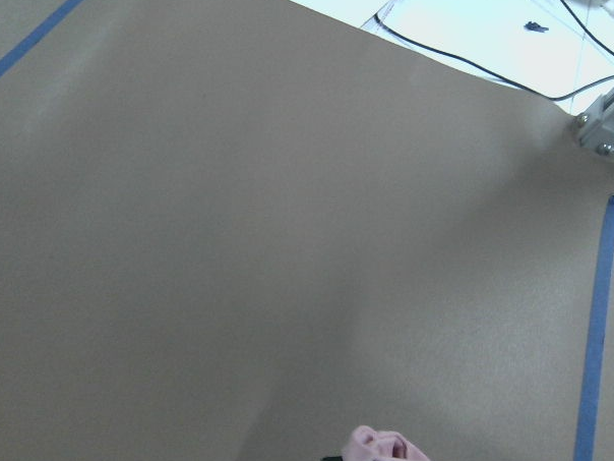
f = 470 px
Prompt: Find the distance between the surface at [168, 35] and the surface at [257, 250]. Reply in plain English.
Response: They're about 17.8 cm apart.

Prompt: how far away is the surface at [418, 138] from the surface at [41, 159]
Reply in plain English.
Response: 23.3 cm or so.

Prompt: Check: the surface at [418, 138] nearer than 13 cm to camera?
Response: no

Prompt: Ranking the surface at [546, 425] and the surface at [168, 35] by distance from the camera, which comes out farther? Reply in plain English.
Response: The more distant is the surface at [168, 35].

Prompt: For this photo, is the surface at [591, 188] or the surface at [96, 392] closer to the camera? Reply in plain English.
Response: The surface at [96, 392], I think.

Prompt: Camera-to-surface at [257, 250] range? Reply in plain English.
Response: Around 26.5 cm.

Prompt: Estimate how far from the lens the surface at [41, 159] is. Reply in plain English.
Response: I'd estimate 27.6 cm.

